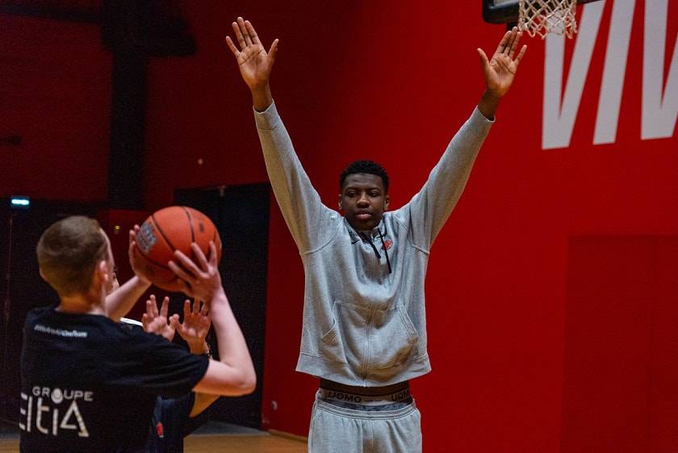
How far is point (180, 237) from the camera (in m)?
4.736
